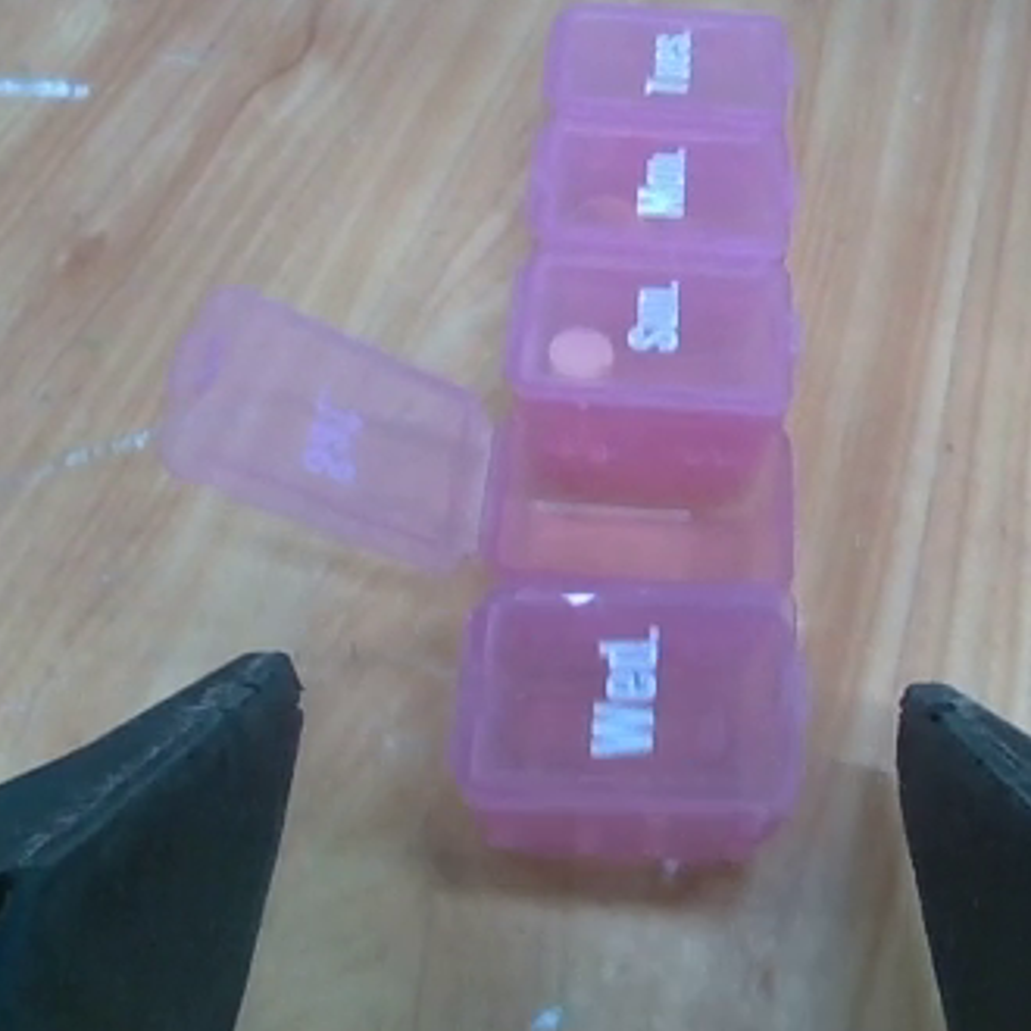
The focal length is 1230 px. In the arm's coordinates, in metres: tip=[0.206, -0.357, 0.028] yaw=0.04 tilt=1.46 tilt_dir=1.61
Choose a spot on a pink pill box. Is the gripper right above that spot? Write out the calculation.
Pink pill box: pixel (676, 67)
Going straight down, the gripper lands at: (594, 697)
Gap right in the image: about 0.010 m
Gap up in the image: about 0.108 m
Image right, in the arm's axes = (cos(yaw), sin(yaw)) = (cos(0.04), sin(0.04)) = (0.999, 0.040)
Image up, in the arm's axes = (-sin(yaw), cos(yaw)) = (-0.040, 0.999)
Move = gap right * image right + gap up * image up = 0.010 * (0.999, 0.040) + 0.108 * (-0.040, 0.999) = (0.006, 0.108) m
Goal = tip + move = (0.206, -0.357) + (0.006, 0.108) = (0.212, -0.249) m
Distance to move = sqrt(0.006^2 + 0.108^2) = 0.108 m
Lined up (within 0.02 m)? 0.108 >= 0.02, so no
